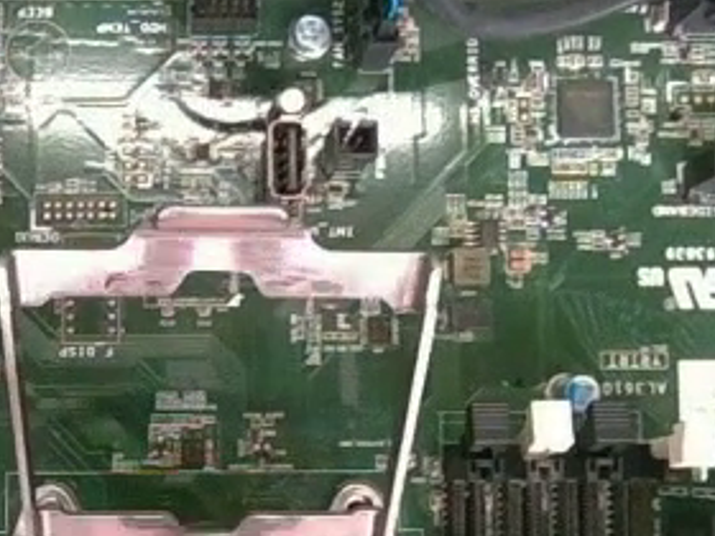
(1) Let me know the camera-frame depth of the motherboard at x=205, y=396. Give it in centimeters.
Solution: 18.2 cm
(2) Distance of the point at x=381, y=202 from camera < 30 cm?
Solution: yes
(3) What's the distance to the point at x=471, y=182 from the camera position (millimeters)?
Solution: 198 mm
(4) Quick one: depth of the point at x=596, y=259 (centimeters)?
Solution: 20.0 cm
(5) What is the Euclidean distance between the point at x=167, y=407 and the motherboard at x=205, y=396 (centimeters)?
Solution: 0.7 cm
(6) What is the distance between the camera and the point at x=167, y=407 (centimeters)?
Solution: 18.0 cm
